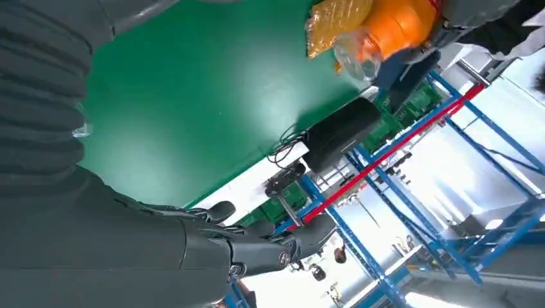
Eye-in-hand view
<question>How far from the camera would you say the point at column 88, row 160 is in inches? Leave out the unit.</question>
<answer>15.1</answer>
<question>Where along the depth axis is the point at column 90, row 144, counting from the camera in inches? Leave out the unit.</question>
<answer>14.3</answer>
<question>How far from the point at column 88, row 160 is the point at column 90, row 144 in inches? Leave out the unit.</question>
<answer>1.4</answer>
